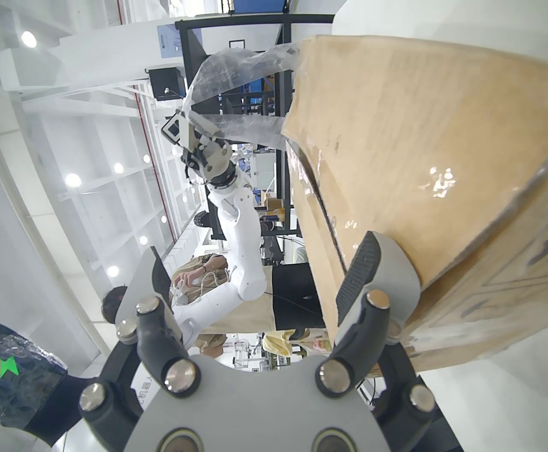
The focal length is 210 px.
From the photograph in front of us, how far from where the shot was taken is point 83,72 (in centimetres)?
245.6

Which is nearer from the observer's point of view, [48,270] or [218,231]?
[218,231]

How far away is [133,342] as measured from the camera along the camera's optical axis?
2.87 inches

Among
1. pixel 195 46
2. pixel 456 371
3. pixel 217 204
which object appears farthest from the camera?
pixel 195 46

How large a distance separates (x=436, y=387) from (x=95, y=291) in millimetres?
4179

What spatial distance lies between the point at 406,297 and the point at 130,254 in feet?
17.54

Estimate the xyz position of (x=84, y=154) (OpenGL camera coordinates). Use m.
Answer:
(-3.372, 1.210, -3.478)

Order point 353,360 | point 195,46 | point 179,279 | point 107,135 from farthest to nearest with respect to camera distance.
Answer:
point 107,135
point 179,279
point 195,46
point 353,360

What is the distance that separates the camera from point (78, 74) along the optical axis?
2.46 m

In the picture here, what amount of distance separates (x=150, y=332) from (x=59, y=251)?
13.722 feet

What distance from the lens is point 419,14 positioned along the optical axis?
0.800 ft

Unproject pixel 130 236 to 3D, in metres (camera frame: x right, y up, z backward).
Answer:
(-3.094, -0.317, -4.375)

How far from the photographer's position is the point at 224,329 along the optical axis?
2.824 ft

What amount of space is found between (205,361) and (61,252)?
4.20 meters

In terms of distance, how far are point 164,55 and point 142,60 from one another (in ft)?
0.99

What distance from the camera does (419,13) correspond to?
244mm

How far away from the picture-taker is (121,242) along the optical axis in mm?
4110

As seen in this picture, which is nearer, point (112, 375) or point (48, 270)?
point (112, 375)

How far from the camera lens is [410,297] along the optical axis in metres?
0.08

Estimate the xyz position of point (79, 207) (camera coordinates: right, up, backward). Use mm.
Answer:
(-3308, 249, -3348)

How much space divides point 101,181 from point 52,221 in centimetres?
130.1

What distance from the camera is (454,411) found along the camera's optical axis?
24.2 centimetres

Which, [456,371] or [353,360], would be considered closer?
[353,360]
